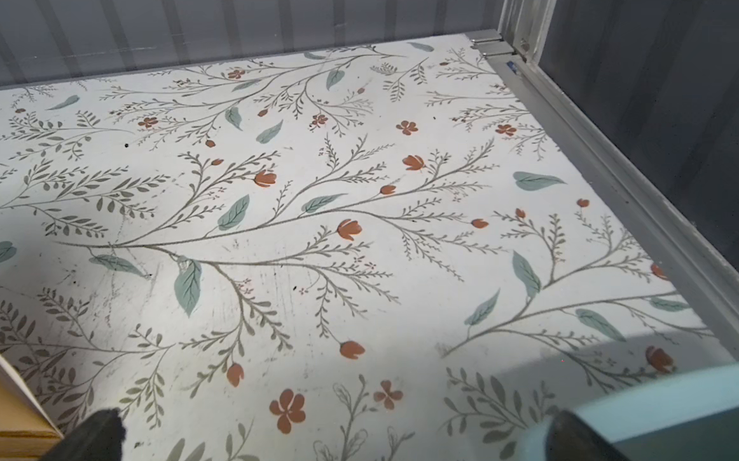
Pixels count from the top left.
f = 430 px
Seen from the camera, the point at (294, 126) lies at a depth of 0.334 metres.
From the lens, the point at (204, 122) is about 0.336 metres away.
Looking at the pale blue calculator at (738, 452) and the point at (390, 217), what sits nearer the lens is the pale blue calculator at (738, 452).
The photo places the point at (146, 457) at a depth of 0.185 metres.
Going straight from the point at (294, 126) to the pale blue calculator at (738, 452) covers 0.292 metres.
